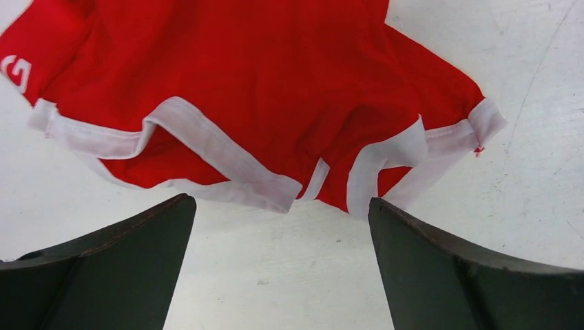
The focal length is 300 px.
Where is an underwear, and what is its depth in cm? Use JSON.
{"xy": [275, 82], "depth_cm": 15.9}
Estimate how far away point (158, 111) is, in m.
0.146
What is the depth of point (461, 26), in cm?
16.4
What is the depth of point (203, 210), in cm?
22.0
